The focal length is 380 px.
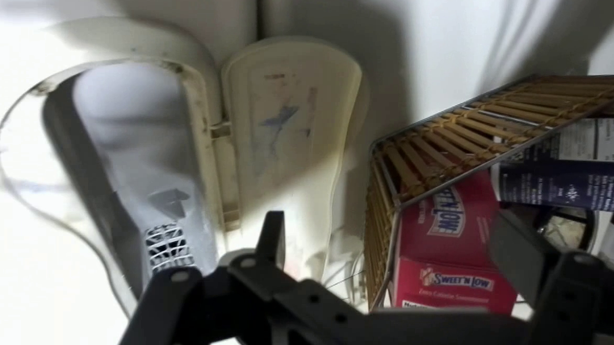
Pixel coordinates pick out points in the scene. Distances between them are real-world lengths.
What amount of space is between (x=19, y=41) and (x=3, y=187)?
8.0 cm

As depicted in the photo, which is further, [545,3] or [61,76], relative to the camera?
[545,3]

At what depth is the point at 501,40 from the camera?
1.136ft

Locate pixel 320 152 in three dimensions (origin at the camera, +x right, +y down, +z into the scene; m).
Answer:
(0.012, -0.017, 0.328)

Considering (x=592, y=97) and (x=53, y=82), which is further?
(x=592, y=97)

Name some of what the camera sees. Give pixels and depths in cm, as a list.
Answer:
- small cream lid [293, 142]: 30.4 cm
- pink box [450, 284]: 22.1 cm

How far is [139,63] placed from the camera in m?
0.20

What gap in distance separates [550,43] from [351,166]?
24.3cm

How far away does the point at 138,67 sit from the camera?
0.20 metres

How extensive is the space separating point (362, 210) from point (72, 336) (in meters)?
0.29

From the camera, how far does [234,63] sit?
231 millimetres

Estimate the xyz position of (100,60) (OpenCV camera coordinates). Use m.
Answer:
(-0.098, -0.054, 0.187)

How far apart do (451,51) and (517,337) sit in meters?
0.29

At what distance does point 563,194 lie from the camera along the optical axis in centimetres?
31.5

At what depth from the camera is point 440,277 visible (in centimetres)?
22.2

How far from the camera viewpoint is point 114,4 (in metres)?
0.18

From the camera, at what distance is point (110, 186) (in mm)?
237

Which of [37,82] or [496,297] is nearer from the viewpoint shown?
[37,82]
